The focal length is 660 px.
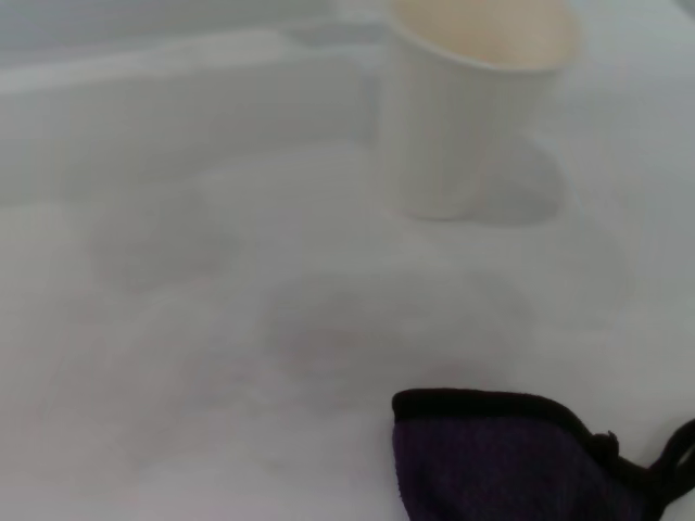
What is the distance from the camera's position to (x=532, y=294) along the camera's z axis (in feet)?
0.85

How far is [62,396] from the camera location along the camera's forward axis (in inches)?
8.46

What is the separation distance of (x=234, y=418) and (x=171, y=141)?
0.13 metres

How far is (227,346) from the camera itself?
9.06 inches

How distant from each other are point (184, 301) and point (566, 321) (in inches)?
5.69

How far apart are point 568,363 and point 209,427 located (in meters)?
0.13

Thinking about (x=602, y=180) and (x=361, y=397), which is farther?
(x=602, y=180)

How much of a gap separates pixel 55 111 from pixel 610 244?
24.7 cm

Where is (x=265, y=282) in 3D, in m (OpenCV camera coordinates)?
(-0.034, 0.008, 0.248)

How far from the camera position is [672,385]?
244 mm

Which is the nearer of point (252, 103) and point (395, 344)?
point (395, 344)

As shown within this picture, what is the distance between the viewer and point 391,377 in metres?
0.23

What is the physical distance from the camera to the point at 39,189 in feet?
0.86

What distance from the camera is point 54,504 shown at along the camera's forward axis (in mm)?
196

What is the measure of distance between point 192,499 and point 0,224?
5.20 inches

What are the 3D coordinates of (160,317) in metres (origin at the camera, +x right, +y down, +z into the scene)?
(-0.069, 0.020, 0.234)

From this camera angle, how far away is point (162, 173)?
275 millimetres

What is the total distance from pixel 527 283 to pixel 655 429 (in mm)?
69

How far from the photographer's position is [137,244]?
25.2 cm

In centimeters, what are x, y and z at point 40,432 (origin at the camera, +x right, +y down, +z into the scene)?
(-9.8, 5.3, 20.8)

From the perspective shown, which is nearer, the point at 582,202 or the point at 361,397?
the point at 361,397
